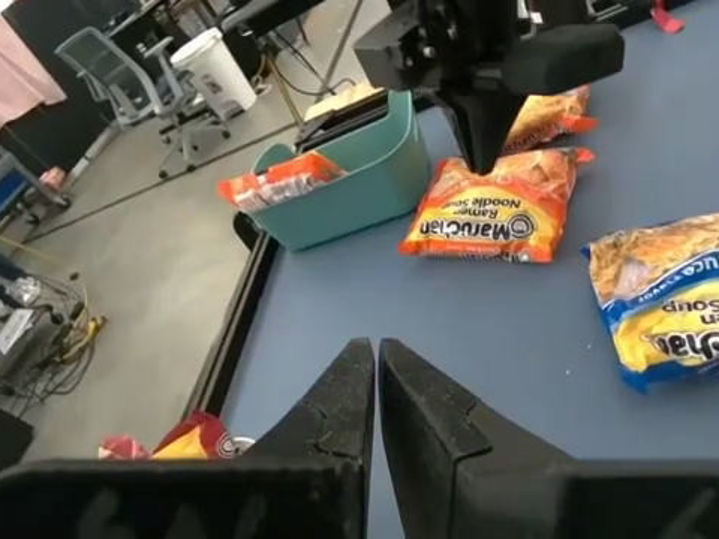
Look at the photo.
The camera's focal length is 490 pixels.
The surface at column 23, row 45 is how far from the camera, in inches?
170.4 inches
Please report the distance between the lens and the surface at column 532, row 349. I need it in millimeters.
331 millimeters
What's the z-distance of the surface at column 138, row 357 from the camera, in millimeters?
2214 millimeters
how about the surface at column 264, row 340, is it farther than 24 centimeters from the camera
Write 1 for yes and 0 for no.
1
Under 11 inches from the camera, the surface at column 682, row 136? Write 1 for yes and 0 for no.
0
